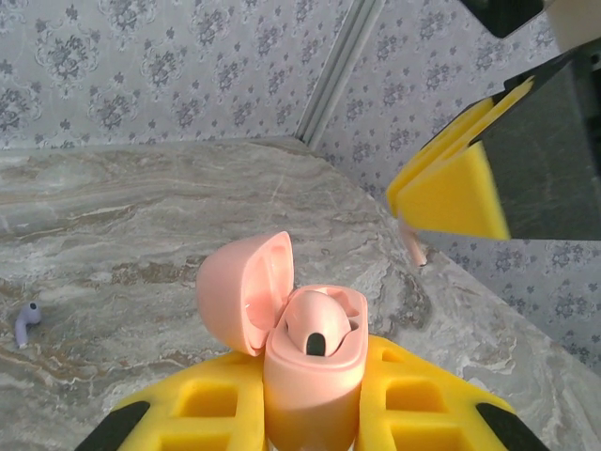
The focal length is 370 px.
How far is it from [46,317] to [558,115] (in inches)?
13.18

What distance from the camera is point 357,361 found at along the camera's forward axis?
0.224 feet

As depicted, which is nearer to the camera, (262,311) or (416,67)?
(262,311)

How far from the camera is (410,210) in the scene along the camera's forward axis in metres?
0.145

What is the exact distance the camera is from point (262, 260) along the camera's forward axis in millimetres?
85

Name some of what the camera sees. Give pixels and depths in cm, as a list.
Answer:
- open pink case (315, 366): 6.5 cm

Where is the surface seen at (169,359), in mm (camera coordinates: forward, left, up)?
(290, 107, -105)

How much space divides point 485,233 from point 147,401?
11.3 cm

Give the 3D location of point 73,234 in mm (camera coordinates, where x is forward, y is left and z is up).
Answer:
(345, 219, -8)

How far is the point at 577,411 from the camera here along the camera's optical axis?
1.469ft

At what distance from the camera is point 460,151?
12.6cm

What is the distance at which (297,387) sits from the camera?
6.6 centimetres

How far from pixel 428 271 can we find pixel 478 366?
0.537ft

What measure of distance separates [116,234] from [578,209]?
37.3 cm

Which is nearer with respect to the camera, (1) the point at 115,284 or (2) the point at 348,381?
(2) the point at 348,381

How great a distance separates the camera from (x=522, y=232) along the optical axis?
0.123 metres

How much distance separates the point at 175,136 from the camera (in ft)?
1.911

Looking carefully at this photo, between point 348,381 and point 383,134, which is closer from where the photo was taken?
point 348,381
